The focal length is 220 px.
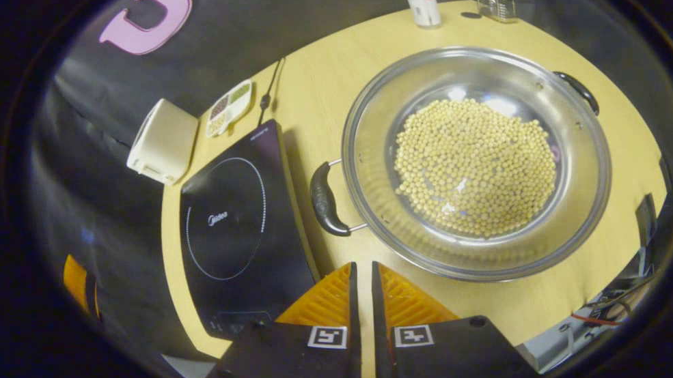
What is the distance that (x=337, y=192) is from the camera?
0.933 feet

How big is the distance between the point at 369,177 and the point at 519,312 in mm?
253

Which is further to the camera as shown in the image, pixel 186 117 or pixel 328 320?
pixel 186 117

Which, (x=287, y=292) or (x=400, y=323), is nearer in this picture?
(x=400, y=323)

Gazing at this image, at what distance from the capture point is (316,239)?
27.5 cm

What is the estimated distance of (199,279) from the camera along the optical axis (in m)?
0.28

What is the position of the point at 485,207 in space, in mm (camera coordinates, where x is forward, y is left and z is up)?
(191, -155, -24)

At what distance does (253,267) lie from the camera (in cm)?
24.6

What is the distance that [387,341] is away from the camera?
0.208 ft

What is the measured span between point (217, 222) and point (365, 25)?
1.981 ft

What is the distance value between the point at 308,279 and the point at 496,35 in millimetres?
596

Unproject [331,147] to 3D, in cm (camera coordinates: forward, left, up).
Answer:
(31.1, 0.8, 6.9)

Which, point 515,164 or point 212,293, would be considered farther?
point 212,293

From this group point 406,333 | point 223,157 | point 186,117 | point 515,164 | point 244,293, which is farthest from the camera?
point 186,117

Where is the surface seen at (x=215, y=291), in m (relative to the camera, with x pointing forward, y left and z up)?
(0.262, 0.189, -0.177)

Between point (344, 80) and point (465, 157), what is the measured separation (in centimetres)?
26.9

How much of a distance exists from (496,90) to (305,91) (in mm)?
333

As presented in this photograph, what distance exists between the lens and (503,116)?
0.665 ft

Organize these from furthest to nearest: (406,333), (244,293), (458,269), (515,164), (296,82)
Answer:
(296,82)
(244,293)
(515,164)
(458,269)
(406,333)

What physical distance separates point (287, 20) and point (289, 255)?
1.872ft

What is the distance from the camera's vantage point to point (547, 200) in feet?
0.50

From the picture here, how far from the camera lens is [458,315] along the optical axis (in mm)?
173

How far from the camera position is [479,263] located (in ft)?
0.50
